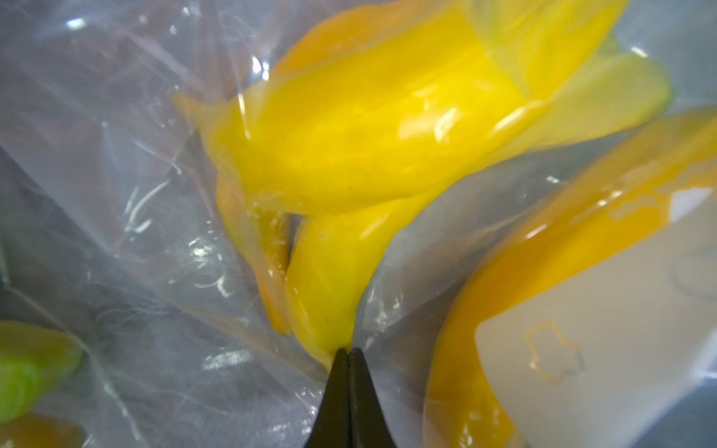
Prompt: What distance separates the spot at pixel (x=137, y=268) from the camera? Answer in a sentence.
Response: It's roughly 0.102 metres from the lens.

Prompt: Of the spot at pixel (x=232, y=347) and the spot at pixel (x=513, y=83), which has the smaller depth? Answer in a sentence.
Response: Pretty sure it's the spot at pixel (x=513, y=83).

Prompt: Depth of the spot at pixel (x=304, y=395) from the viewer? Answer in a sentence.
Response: The depth is 0.109 metres.

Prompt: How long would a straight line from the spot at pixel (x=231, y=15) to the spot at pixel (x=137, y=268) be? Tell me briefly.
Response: roughly 0.108 metres

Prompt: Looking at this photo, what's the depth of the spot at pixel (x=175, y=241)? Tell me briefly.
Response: About 0.105 metres from the camera.

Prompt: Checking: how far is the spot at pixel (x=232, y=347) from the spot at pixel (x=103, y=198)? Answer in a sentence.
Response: They're about 0.078 metres apart.

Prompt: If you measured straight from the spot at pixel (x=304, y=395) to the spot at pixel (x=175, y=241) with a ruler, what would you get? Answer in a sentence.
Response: The distance is about 0.082 metres.

